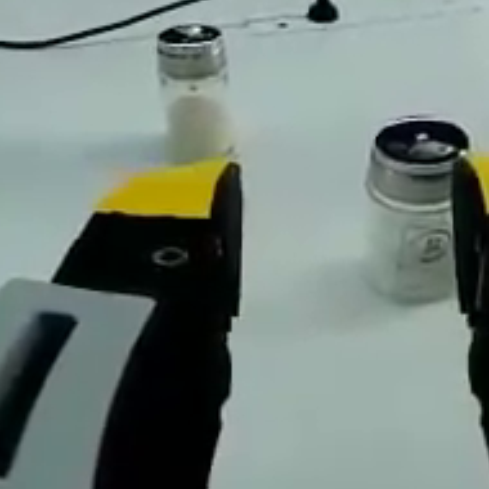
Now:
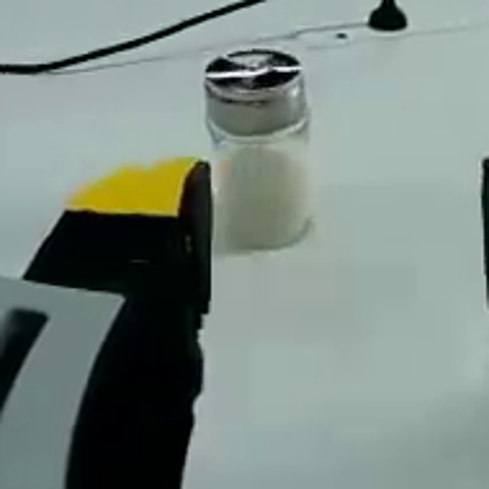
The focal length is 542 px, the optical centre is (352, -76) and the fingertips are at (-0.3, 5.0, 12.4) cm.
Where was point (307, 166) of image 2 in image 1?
[229, 110]
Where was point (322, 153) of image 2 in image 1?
[255, 116]
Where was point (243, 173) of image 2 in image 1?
[177, 125]
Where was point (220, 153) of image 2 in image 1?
[162, 107]
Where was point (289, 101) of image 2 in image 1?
[213, 59]
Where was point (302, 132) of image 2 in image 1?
[223, 85]
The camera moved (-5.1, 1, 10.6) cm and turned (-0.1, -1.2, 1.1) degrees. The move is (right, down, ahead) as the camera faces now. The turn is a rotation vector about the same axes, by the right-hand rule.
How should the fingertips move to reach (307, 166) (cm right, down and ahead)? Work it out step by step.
In image 1: (229, 110)
Lens distortion: too large to triangulate
Depth: about 22.9 cm
Right of the camera: about -2.1 cm
Down from the camera: about 11.0 cm
Offset = (right, down, depth) - fingertips = (-2.1, 11.0, 22.9) - (-0.3, 5.0, 12.4) = (-1.8, 6.0, 10.5) cm
Between the fingers? no
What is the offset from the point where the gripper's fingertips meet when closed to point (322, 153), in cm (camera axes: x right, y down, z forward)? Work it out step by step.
In image 1: (255, 116)
Lens distortion: too large to triangulate
Depth: about 30.3 cm
Right of the camera: about -1.8 cm
Down from the camera: about 13.7 cm
Offset = (right, down, depth) - fingertips = (-1.8, 13.7, 30.3) - (-0.3, 5.0, 12.4) = (-1.5, 8.7, 17.9) cm
Between the fingers? no
